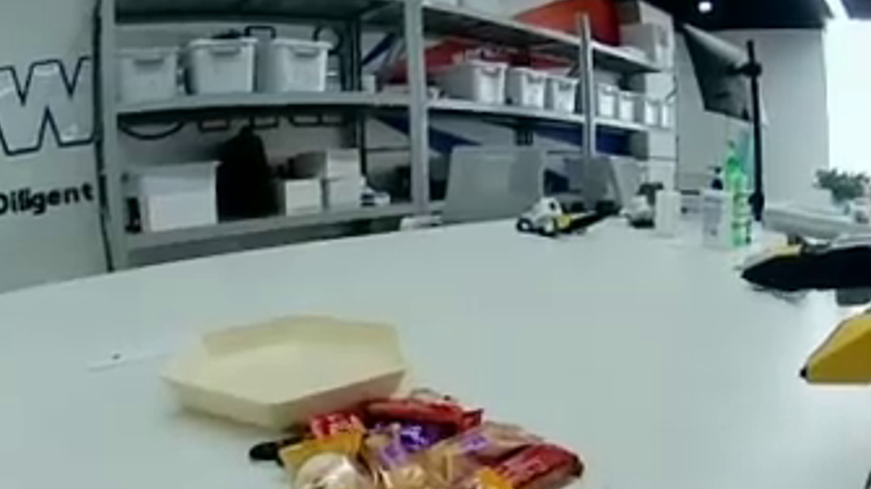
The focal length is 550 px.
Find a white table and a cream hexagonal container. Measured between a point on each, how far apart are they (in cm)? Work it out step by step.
White table: at (37, 451), depth ≈ 35.7 cm
Cream hexagonal container: at (284, 368), depth ≈ 49.6 cm
Difference across the image ≈ 18.5 cm
Depth difference = 49.6 - 35.7 = 13.9 cm
Distance = sqrt(difference across the image^2 + depth difference^2) = sqrt(18.5^2 + 13.9^2) = 23.1 cm
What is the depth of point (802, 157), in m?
3.66
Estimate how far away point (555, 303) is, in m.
0.69
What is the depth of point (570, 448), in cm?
34.4
